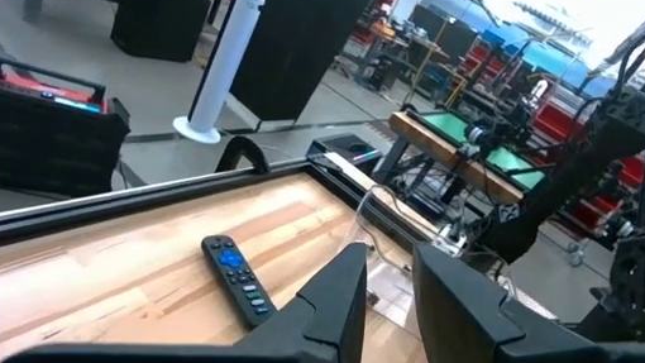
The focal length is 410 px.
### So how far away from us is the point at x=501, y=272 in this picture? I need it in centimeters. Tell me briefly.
67.2 cm.

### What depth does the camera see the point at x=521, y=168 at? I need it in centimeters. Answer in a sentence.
It's roughly 179.2 cm from the lens.

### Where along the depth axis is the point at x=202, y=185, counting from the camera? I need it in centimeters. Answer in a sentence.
The point at x=202, y=185 sits about 61.3 cm away.

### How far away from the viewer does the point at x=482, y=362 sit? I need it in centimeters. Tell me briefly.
Close to 6.1 cm.

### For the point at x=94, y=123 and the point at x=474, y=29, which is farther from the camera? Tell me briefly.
Farther: the point at x=474, y=29

